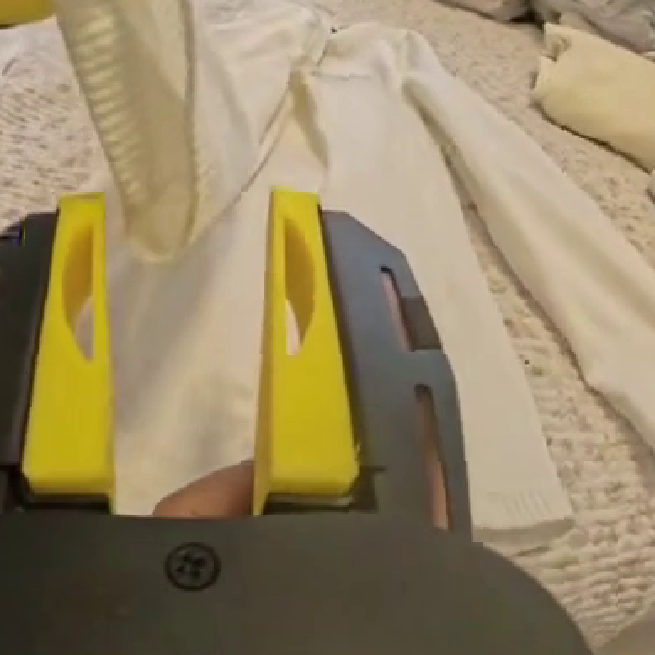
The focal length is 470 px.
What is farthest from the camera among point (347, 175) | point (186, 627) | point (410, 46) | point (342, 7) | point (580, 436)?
point (342, 7)

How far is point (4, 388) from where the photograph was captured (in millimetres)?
64

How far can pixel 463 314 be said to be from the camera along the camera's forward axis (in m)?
0.334

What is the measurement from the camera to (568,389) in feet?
1.014

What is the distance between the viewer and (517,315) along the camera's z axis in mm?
344

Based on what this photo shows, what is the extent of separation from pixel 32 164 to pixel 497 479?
435 millimetres

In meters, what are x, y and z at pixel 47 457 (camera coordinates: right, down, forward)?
(-0.038, 0.021, 0.060)

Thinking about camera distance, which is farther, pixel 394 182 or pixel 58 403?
pixel 394 182

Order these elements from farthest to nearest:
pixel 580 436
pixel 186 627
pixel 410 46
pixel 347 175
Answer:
pixel 410 46
pixel 347 175
pixel 580 436
pixel 186 627

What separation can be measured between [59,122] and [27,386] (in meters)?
0.451

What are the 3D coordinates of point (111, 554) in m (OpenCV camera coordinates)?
(-0.023, 0.028, 0.050)

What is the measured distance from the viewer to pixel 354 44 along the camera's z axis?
0.579 meters

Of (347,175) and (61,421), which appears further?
(347,175)

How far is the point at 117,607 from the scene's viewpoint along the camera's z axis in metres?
0.046

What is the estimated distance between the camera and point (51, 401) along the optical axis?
0.213ft

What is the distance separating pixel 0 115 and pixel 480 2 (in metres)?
0.922

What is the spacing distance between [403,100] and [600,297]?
30.0cm

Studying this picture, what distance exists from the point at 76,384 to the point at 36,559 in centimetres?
3.0

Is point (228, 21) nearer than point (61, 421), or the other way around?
point (61, 421)

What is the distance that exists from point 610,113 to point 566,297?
32.6cm

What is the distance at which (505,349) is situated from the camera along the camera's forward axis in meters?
0.321

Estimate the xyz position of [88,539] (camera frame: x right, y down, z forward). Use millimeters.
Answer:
(-26, 27, 50)

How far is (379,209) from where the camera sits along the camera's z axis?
38.8 cm
